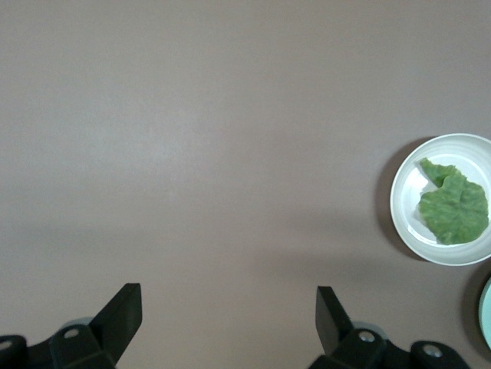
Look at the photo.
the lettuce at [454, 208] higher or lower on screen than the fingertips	higher
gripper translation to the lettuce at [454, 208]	right: 32.1 centimetres, then up: 0.6 centimetres, then forward: 28.2 centimetres
